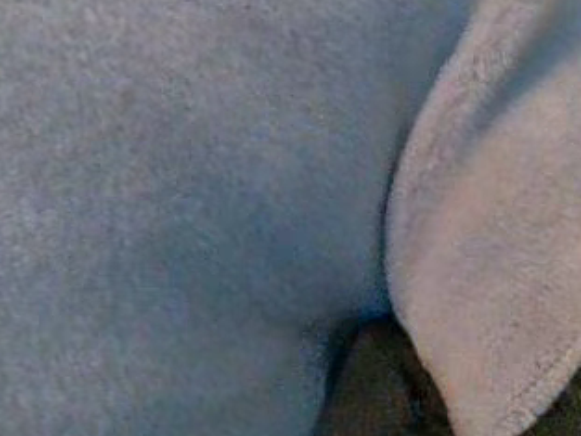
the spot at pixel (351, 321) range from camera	3.4 inches
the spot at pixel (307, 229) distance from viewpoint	3.1 inches
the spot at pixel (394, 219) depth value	3.3 inches
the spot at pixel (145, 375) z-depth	2.8 inches
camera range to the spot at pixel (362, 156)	3.2 inches
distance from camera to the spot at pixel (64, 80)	2.7 inches
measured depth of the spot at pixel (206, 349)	3.0 inches
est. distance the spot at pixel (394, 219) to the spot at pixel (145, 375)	1.2 inches
